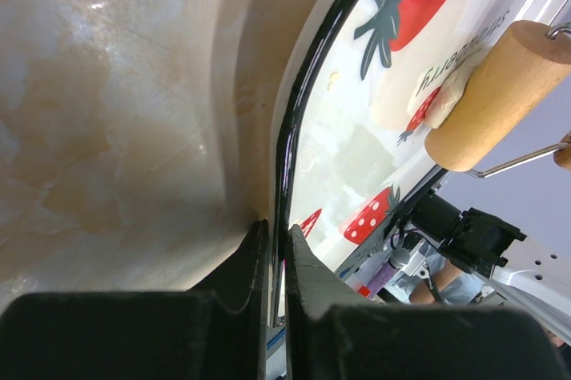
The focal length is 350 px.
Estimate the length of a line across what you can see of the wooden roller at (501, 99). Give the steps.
Actual size ~ 4.0 cm
Opposite edges: (474, 72), (521, 119)
Size in pixels = sqrt((521 - 474)**2 + (119 - 72)**2) = 66 px
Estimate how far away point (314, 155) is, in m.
0.141
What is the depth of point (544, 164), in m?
0.696
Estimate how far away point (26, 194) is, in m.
0.060
